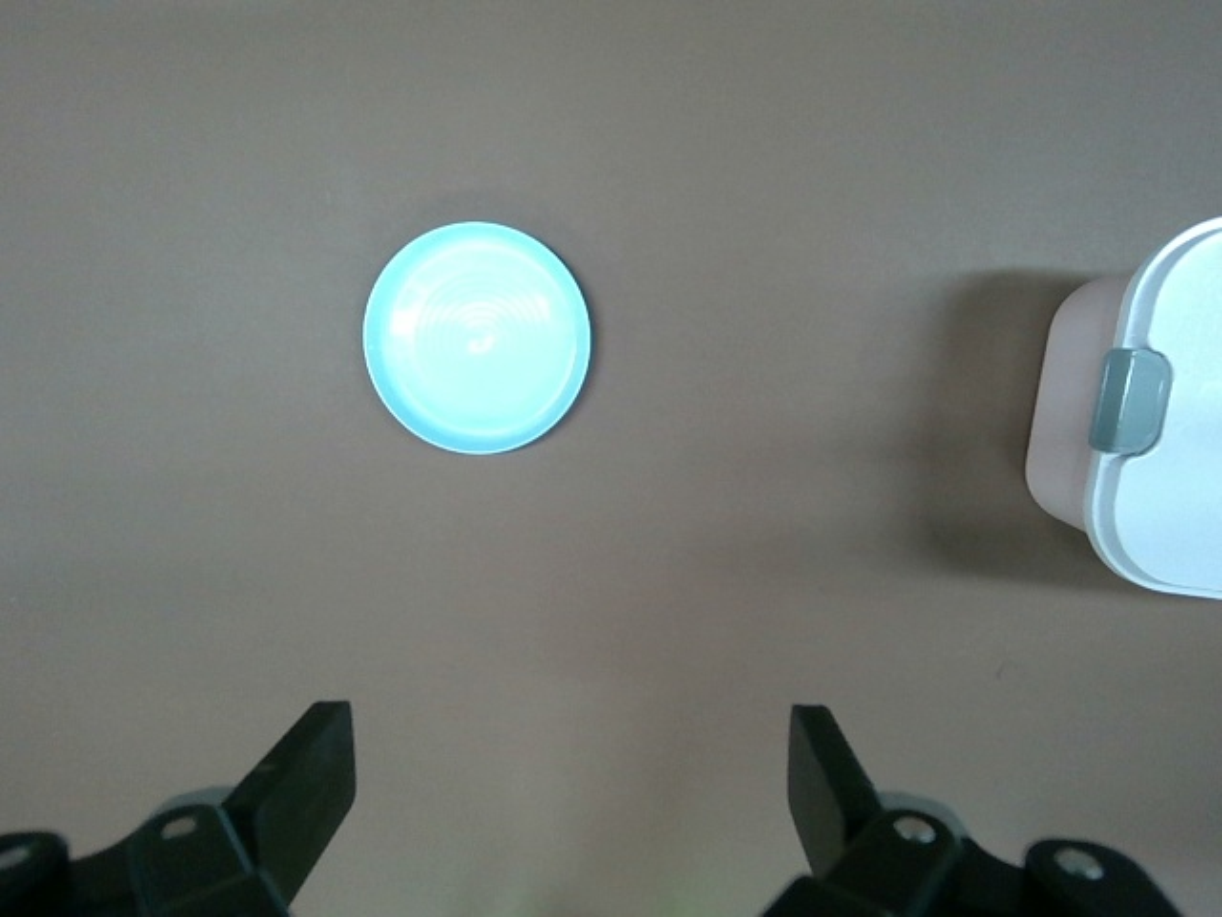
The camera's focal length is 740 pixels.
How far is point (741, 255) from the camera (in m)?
0.600
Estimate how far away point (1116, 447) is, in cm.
45.9
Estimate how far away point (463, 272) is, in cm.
60.0
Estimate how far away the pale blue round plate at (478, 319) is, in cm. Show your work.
Real span ≈ 18.5 cm
Opposite edges: (477, 222), (477, 453)
Span in the image = 453 - 222 = 231 px
Depth = focal length · real span / span in the image = 740 · 18.5 / 231 = 59.3 cm
